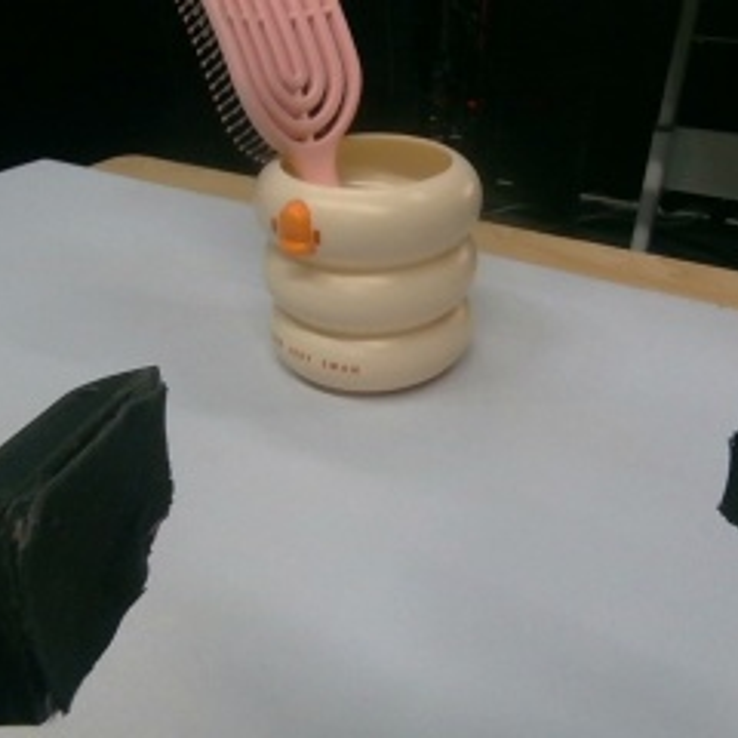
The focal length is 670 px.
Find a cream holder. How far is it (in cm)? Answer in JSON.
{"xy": [370, 262], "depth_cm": 27.6}
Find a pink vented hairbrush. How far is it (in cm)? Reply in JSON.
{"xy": [275, 44], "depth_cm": 28.2}
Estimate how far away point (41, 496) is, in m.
0.064
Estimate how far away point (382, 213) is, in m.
0.267
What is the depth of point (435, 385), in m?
0.324
